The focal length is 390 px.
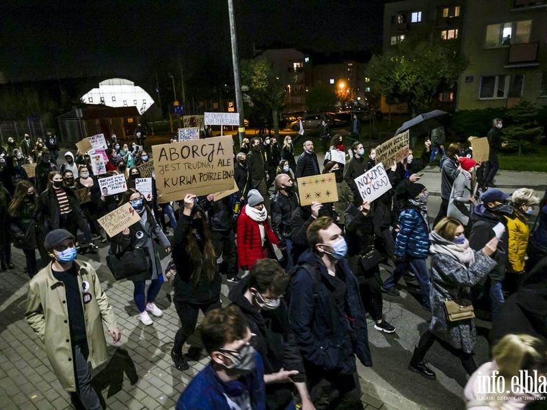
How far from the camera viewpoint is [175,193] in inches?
175

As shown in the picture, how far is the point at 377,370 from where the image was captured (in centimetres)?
453

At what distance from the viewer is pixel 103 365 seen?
482 cm

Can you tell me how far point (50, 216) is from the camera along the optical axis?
710 cm

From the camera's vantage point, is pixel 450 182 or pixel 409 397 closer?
pixel 409 397

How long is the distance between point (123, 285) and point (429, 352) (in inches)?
204

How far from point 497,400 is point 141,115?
52.8m

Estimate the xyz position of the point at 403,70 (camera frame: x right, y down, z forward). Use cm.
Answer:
(878, -905, 2644)

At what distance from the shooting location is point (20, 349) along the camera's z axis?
17.5ft

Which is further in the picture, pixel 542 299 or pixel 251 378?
pixel 542 299

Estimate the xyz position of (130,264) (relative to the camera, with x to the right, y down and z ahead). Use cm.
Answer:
(-189, 79, 525)

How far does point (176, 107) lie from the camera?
948 inches

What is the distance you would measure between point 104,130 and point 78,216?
1454 inches

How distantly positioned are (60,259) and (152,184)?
5.27 meters

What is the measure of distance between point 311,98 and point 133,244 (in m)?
45.8

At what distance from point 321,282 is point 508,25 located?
30994 millimetres

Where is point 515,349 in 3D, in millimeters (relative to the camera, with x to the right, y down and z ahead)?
(1383, 827, 2239)

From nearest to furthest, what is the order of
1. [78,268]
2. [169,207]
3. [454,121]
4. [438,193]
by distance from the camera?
1. [78,268]
2. [169,207]
3. [438,193]
4. [454,121]

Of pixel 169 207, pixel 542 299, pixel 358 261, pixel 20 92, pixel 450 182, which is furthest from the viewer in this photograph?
pixel 20 92

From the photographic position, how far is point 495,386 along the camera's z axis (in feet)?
7.05

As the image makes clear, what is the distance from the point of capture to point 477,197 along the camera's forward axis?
310 inches

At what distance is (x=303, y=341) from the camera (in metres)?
3.10

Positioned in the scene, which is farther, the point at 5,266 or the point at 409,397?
the point at 5,266
